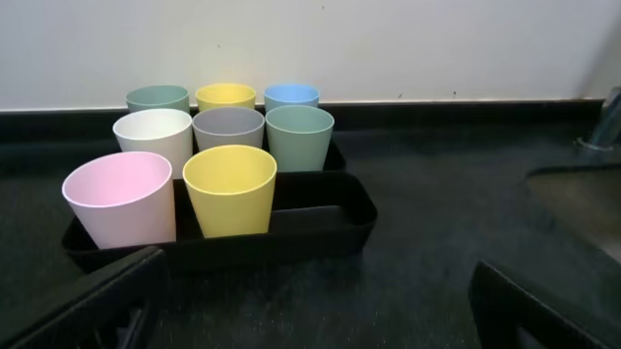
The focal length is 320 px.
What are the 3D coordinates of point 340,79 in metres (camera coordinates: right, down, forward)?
(0.046, -0.148, 0.496)

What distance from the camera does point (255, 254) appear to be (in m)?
0.265

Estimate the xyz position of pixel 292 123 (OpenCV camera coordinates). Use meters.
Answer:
(-0.022, -0.064, 0.397)

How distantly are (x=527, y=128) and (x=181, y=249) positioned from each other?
2.165 ft

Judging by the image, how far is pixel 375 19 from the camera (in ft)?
1.518

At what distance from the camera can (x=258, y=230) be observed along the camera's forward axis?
0.265 m

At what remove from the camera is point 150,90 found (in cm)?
41.3

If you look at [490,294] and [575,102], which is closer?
[490,294]

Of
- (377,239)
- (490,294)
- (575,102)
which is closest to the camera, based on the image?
(490,294)

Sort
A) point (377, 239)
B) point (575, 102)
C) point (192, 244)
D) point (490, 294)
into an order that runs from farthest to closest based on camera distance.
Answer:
point (575, 102) → point (377, 239) → point (192, 244) → point (490, 294)

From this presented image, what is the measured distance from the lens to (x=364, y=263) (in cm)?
29.2

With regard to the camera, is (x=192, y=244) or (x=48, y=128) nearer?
(x=192, y=244)

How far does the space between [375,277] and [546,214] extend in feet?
0.821

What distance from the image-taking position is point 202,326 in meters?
0.227

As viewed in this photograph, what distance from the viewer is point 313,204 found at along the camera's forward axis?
0.348 m

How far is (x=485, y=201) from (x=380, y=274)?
201 millimetres

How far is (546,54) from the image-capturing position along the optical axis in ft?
1.860

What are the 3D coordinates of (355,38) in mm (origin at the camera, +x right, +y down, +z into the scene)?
(66, -200, 470)

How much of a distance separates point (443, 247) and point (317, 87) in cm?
29.6

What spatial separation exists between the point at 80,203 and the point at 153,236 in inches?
2.28

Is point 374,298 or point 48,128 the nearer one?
point 374,298

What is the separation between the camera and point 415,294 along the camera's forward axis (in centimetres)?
26.8

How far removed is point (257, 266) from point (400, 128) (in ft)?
1.230
